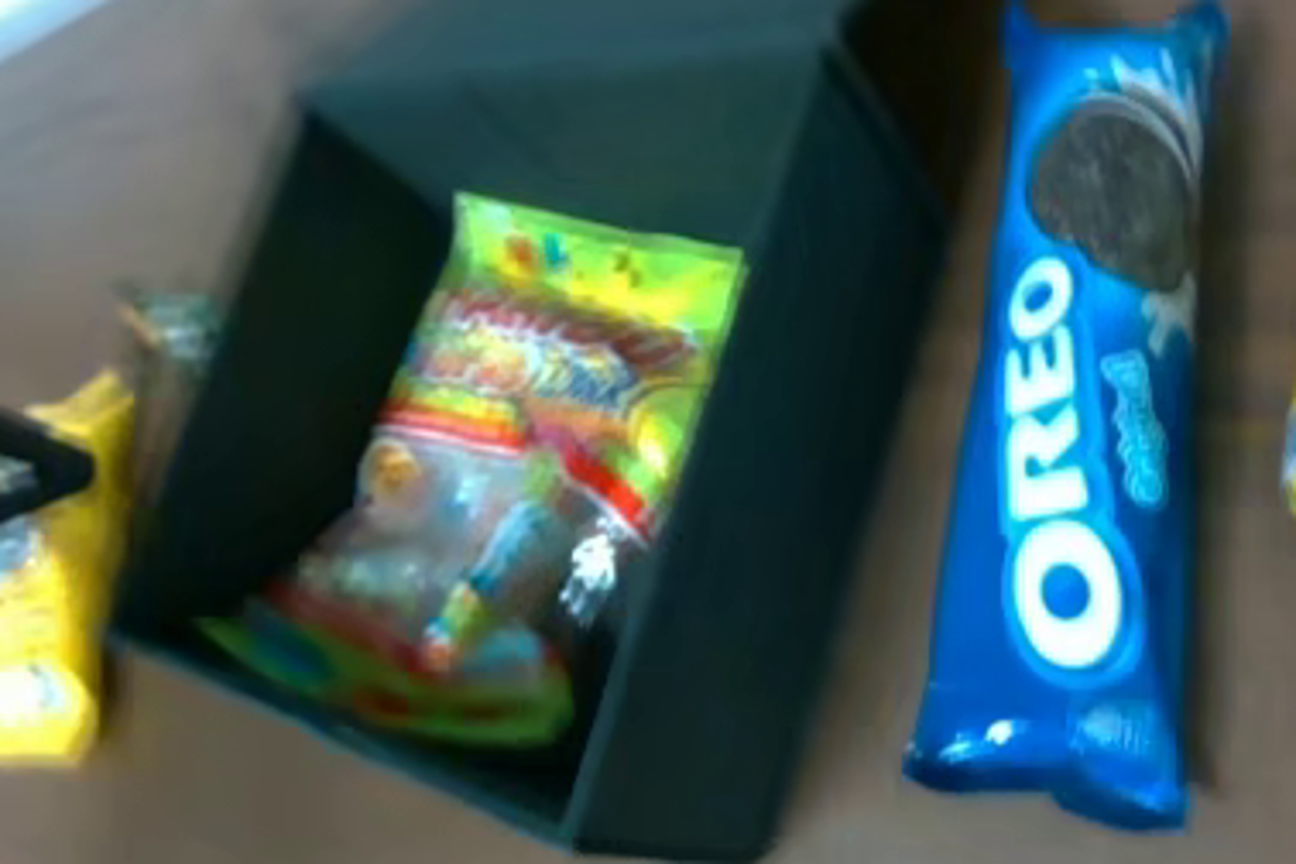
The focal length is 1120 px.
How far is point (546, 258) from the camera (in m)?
0.36
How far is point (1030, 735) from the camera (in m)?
0.22
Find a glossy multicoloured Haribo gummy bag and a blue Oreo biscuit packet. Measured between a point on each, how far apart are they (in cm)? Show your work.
Glossy multicoloured Haribo gummy bag: at (420, 625), depth ≈ 33.2 cm
Blue Oreo biscuit packet: at (1050, 701), depth ≈ 22.0 cm
Offset across the image ≈ 15.0 cm
Depth offset = 33.2 − 22.0 = 11.2 cm
Straight-line distance = √(offset across the image² + depth offset²) = √(15.0² + 11.2²) = 18.7 cm
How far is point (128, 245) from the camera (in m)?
0.54
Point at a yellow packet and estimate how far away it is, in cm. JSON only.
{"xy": [8, 680], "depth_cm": 44.2}
